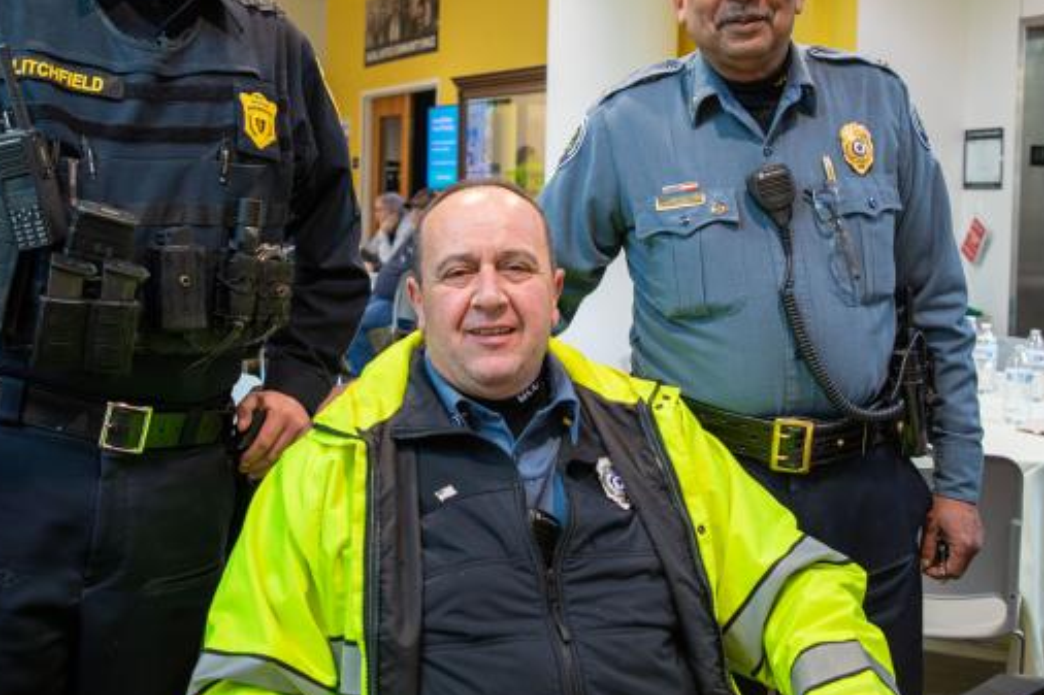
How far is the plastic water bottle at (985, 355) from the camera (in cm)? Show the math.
Endpoints: (985, 320), (985, 393)
Actual size ~ 28.2 cm
Size in pixels = 393 - 320 = 73 px
Focal length ~ 1180 px
Depth = focal length * actual size / size in pixels = 1180 * 28.2 / 73 = 455.8 cm
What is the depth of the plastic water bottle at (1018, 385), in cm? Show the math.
Endpoints: (1018, 344), (1018, 425)
Actual size ~ 27.3 cm
Size in pixels = 425 - 344 = 81 px
Depth = focal length * actual size / size in pixels = 1180 * 27.3 / 81 = 397.7 cm
